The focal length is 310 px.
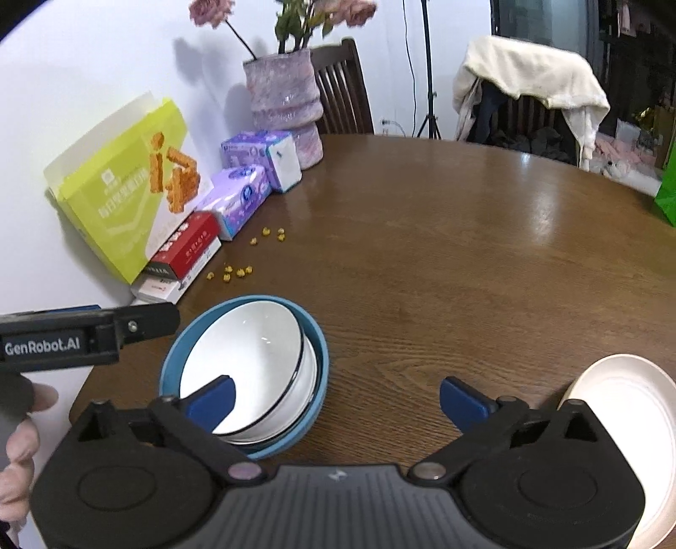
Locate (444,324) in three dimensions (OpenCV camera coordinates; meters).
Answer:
(0.113, 0.021, 0.325)

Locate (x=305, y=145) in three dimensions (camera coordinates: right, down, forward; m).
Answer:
(-0.066, -0.310, 0.555)

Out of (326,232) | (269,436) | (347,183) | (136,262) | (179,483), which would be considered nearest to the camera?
(179,483)

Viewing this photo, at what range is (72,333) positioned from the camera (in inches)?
4.06

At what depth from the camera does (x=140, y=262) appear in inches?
14.45

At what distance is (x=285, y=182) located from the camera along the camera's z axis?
0.532 metres

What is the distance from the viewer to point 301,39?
0.387m

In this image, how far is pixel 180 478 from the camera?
4.9 centimetres

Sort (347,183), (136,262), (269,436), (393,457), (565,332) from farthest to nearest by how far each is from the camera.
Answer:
(347,183) → (136,262) → (565,332) → (393,457) → (269,436)

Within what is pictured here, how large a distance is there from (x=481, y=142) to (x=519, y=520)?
1.425m

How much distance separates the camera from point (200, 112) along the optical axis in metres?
0.454

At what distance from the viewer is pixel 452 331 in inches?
12.53

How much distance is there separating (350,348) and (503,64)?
129.3cm

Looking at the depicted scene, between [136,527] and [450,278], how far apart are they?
37.8 centimetres

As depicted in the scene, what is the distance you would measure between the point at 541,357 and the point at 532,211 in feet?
0.902

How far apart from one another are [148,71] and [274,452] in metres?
0.544

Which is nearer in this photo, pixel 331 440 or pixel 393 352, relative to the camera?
pixel 331 440

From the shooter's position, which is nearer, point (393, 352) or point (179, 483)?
point (179, 483)

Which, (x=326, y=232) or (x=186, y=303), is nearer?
(x=186, y=303)

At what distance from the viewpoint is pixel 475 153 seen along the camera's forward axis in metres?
0.568

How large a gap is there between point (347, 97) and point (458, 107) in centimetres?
57.9

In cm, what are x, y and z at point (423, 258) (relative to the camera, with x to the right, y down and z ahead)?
(10.9, -6.0, 39.1)

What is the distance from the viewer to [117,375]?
34.0 centimetres
